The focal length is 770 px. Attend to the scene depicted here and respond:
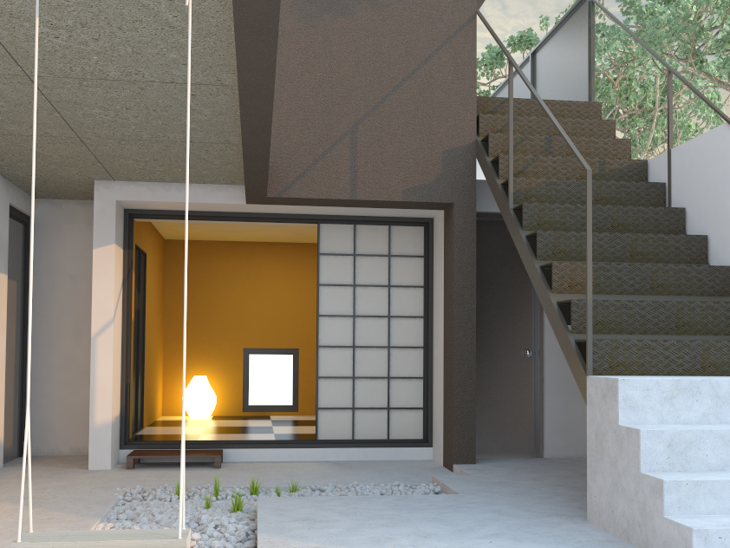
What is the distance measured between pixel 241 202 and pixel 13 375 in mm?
2337

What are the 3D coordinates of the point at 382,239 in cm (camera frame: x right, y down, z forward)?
(15, -29, 658)

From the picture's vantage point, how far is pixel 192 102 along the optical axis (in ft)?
13.2

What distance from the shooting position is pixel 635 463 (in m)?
3.33

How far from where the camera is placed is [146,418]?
7533 mm

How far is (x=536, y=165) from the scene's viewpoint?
551 cm

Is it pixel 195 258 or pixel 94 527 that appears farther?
pixel 195 258

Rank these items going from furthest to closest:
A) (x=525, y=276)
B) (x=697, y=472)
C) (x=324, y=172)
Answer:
1. (x=525, y=276)
2. (x=324, y=172)
3. (x=697, y=472)

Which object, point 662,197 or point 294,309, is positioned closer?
point 662,197

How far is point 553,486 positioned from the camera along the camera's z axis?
4.81 metres

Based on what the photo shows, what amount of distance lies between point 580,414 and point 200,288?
15.5ft

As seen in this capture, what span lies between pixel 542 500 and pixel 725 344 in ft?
4.27

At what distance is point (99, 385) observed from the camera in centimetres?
568

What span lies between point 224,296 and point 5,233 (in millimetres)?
3440

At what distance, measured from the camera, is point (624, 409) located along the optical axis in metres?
3.51

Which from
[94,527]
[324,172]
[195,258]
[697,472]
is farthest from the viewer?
[195,258]

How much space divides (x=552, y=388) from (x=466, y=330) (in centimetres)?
98

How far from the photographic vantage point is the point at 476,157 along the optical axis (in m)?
5.95

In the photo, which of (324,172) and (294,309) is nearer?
(324,172)

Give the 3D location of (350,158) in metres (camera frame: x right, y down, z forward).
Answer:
(-0.11, -0.86, 5.81)

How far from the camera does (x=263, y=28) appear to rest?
2.75 meters

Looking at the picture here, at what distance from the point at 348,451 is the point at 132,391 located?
1985mm

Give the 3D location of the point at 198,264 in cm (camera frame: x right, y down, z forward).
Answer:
(-196, -10, 899)
